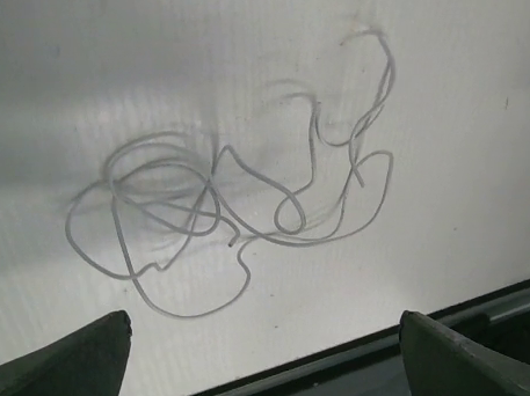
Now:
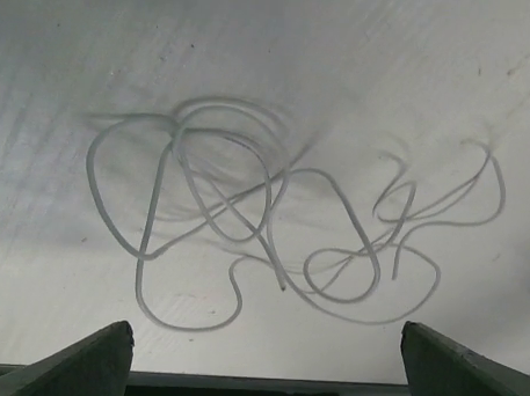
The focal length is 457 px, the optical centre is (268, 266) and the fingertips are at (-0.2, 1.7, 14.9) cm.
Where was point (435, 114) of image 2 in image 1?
[289, 43]
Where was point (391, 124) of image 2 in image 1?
[263, 75]
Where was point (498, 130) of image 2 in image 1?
[365, 12]
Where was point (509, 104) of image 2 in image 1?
out of view
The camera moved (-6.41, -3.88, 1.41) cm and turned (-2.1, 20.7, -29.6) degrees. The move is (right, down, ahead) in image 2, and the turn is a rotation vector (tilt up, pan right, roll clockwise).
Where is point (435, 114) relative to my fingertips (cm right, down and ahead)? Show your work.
Same point in image 1: (289, 43)
Lens distortion: small
Without the rotation = (289, 43) rotated by (2.1, -20.7, 29.6) degrees = (243, 20)
Shift in x = 243 - 435 = -192 px
Pixels from centre = 243 - 268 = -25 px
Depth = (focal length * move right - pixels from centre * move ahead) / shift = (457 * (-6.41) - (-25) * 1.41) / (-192) = (-2929.37 - (-35.25)) / (-192) = -2894.12 / (-192) = 15.1 cm
Right of the camera = (x - centre x) * depth / focal length = (435 - 268) * 15.1 / 457 = 5.5 cm
Down from the camera = (y - centre y) * depth / focal length = (114 - 266) * 15.1 / 457 = -5.0 cm
From the fingertips = (right, down, depth) - fingertips = (5.5, -5.0, 15.1) - (-0.2, 1.7, 14.9) = (5.7, -6.7, 0.2) cm
Would the fingertips close on that exact spot? no
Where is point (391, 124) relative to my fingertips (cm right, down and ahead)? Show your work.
Same point in image 1: (263, 75)
Lens distortion: small
Without the rotation = (263, 75) rotated by (2.1, -20.7, 29.6) degrees = (204, 30)
Shift in x = 204 - 391 = -187 px
Pixels from centre = 204 - 268 = -64 px
Depth = (focal length * move right - pixels from centre * move ahead) / shift = (457 * (-6.41) - (-64) * 1.41) / (-187) = (-2929.37 - (-90.24)) / (-187) = -2839.13 / (-187) = 15.2 cm
Right of the camera = (x - centre x) * depth / focal length = (391 - 268) * 15.2 / 457 = 4.1 cm
Down from the camera = (y - centre y) * depth / focal length = (124 - 266) * 15.2 / 457 = -4.7 cm
From the fingertips = (right, down, depth) - fingertips = (4.1, -4.7, 15.2) - (-0.2, 1.7, 14.9) = (4.3, -6.4, 0.3) cm
Would the fingertips close on that exact spot? no
